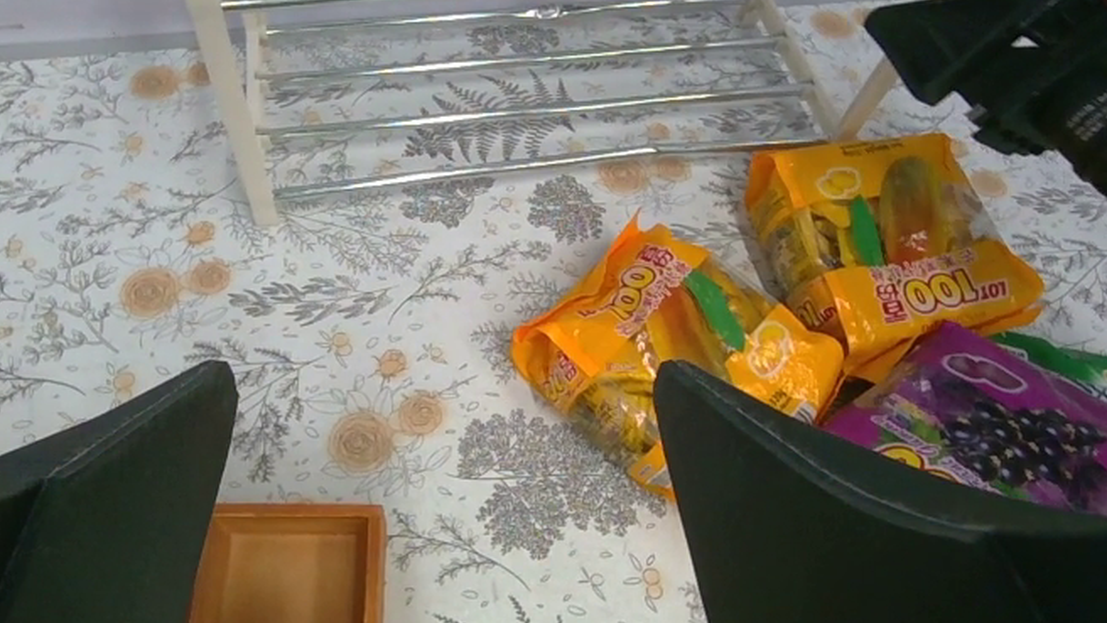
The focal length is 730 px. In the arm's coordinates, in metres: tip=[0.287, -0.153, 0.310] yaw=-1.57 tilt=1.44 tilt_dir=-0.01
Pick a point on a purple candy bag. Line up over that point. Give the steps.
Purple candy bag: at (969, 416)
Going straight down, the gripper lands at: (421, 598)
Offset right in the picture ≈ 0.283 m
Offset up in the picture ≈ 0.077 m
Picture right, in the arm's axes = (cos(yaw), sin(yaw)) = (cos(-1.57), sin(-1.57)) = (0.001, -1.000)
Picture up, in the arm's axes = (-sin(yaw), cos(yaw)) = (1.000, 0.001)
Move = offset right × picture right + offset up × picture up = 0.283 × (0.001, -1.000) + 0.077 × (1.000, 0.001) = (0.077, -0.283) m
Goal = tip + move = (0.287, -0.153) + (0.077, -0.283) = (0.364, -0.436) m
Length of the move = √(0.077² + (-0.283)²) = 0.293 m
Lined up to begin with (within 0.02 m)? 0.293 ≥ 0.02, so no
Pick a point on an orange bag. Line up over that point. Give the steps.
Orange bag: at (890, 255)
Going straight down, the gripper lands at: (421, 598)
Offset right in the picture ≈ 0.297 m
Offset up in the picture ≈ 0.199 m
Picture right, in the arm's axes = (cos(yaw), sin(yaw)) = (cos(-1.57), sin(-1.57)) = (0.001, -1.000)
Picture up, in the arm's axes = (-sin(yaw), cos(yaw)) = (1.000, 0.001)
Move = offset right × picture right + offset up × picture up = 0.297 × (0.001, -1.000) + 0.199 × (1.000, 0.001) = (0.199, -0.297) m
Goal = tip + move = (0.287, -0.153) + (0.199, -0.297) = (0.486, -0.450) m
Length of the move = √(0.199² + (-0.297)²) = 0.358 m
Lined up to begin with (within 0.02 m)? 0.358 ≥ 0.02, so no
